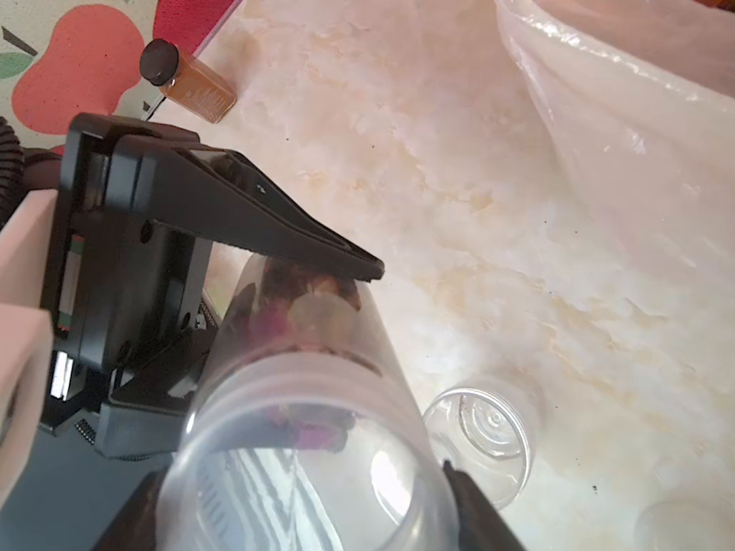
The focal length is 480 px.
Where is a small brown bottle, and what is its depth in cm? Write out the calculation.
Location: (171, 67)
Edge pixels: (142, 52), (229, 110)
Size in the image = sqrt((229 - 142)^2 + (110 - 52)^2) = 105 px
True size: about 11.0 cm
Distance from the camera = focal length * true size / size in the image = 480 * 11.0 / 105 = 50.3 cm
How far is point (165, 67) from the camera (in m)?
0.48
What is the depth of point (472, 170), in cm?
42.1
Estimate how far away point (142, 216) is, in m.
0.15
